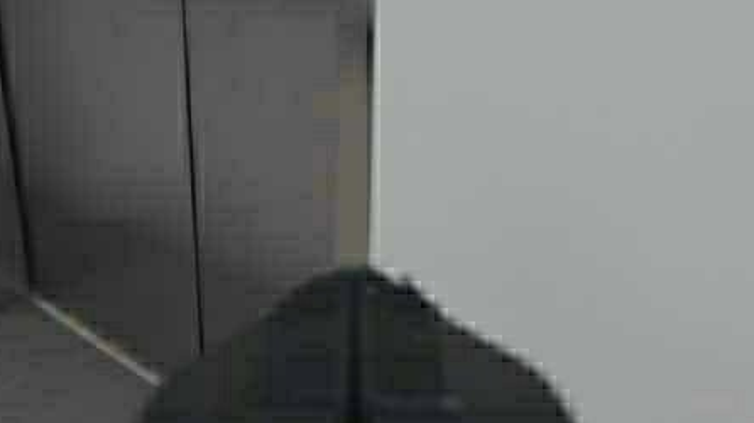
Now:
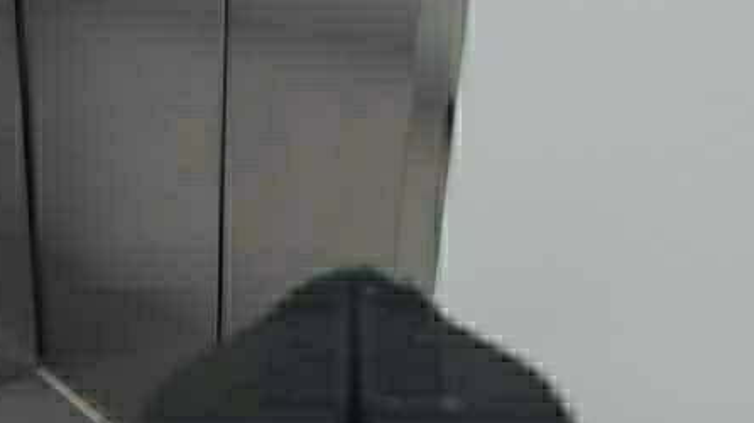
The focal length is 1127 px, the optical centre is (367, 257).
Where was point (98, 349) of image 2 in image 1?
[85, 275]
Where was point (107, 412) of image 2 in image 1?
[100, 330]
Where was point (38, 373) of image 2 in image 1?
[31, 299]
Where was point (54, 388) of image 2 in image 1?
[46, 310]
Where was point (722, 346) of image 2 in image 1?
[605, 188]
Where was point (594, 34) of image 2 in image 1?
out of view
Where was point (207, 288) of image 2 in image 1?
[180, 206]
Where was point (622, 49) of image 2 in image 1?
out of view
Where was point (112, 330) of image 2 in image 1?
[96, 256]
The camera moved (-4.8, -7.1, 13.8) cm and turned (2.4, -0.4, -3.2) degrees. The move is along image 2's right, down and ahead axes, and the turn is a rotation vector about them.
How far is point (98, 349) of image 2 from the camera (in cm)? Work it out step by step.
Same point in image 1: (85, 275)
Lens distortion: small
With the camera's turn undone = (85, 275) rotated by (-2.4, 0.4, 3.2) degrees = (91, 307)
Parallax in y = 307 - 349 = -42 px
Pixels from centre = 307 - 257 = 50 px
Depth = (focal length * move down - pixels from centre * move ahead) / parallax = (1127 * (-7.1) - 50 * 13.8) / (-42) = (-8001.7 - 690) / (-42) = -8691.7 / (-42) = 206.9 cm
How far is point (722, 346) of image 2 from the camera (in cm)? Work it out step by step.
Same point in image 1: (605, 188)
Lens distortion: small
With the camera's turn undone = (605, 188) rotated by (-2.4, 0.4, 3.2) degrees = (615, 249)
Parallax in x = 615 - 722 = -107 px
Pixels from centre = 615 - 367 = 248 px
Depth = (focal length * move right - pixels from centre * move ahead) / parallax = (1127 * (-4.8) - 248 * 13.8) / (-107) = (-5409.6 - 3422.4) / (-107) = -8832 / (-107) = 82.5 cm
